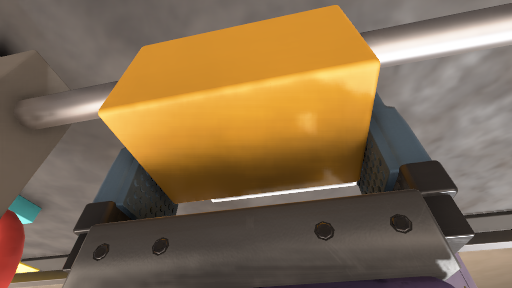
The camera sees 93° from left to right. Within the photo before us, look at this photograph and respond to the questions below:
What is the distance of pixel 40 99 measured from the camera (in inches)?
5.71

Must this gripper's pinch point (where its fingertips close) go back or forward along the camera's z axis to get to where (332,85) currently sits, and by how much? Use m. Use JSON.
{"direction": "back", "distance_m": 0.058}

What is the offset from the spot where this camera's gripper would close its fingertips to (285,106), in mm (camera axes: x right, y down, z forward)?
(10, -3, -52)

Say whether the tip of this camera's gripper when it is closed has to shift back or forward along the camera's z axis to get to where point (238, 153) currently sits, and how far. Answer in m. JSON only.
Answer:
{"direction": "back", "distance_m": 0.036}

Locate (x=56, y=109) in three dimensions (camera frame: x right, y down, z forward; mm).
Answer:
(-116, -20, 142)

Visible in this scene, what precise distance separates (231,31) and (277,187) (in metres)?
0.071

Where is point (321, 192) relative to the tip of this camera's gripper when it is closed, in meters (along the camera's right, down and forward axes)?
(0.109, 0.090, 0.277)

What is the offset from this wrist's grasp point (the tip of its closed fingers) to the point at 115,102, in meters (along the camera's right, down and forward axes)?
(-0.047, -0.004, -0.050)

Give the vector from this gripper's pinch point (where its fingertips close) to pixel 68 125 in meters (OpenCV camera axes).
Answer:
(-0.138, -0.004, 0.050)

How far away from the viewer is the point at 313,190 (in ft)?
1.323

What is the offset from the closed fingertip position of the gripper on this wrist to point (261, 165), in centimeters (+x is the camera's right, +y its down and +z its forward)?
(0.2, 1.8, -3.1)

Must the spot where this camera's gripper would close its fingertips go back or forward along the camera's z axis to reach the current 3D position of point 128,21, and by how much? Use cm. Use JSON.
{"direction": "forward", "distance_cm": 7.9}

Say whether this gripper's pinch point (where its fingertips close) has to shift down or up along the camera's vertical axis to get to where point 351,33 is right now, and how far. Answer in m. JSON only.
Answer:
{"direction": "up", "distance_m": 0.027}

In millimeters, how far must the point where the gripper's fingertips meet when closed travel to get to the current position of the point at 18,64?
154

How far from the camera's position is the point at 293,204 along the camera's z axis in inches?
2.62

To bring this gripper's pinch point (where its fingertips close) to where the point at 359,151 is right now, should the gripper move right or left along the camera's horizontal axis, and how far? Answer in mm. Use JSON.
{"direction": "right", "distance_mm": 40}

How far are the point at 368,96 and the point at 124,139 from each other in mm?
84

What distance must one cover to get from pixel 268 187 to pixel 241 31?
0.224 ft

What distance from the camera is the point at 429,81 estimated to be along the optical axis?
10.13 inches

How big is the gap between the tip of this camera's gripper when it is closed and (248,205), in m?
0.327
